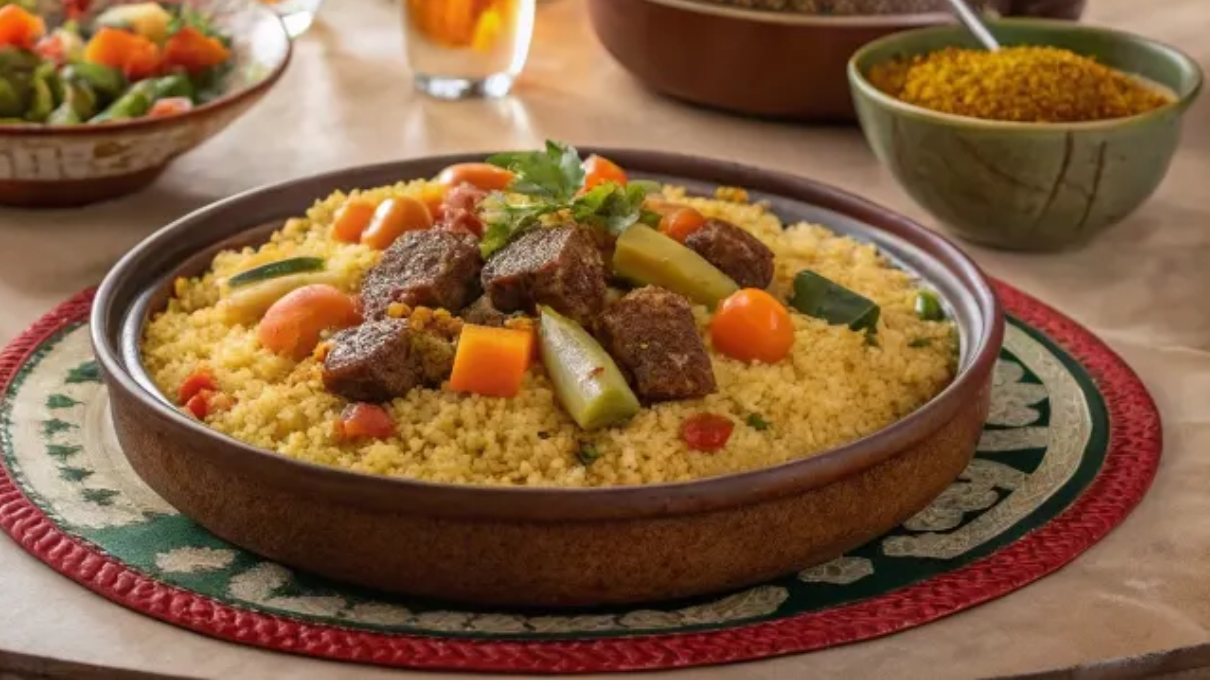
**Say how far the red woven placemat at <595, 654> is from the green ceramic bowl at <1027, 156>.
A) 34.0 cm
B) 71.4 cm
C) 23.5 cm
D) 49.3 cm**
A)

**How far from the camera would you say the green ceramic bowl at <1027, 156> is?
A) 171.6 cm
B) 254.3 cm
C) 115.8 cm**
C)

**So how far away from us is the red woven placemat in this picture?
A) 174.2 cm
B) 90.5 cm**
B)

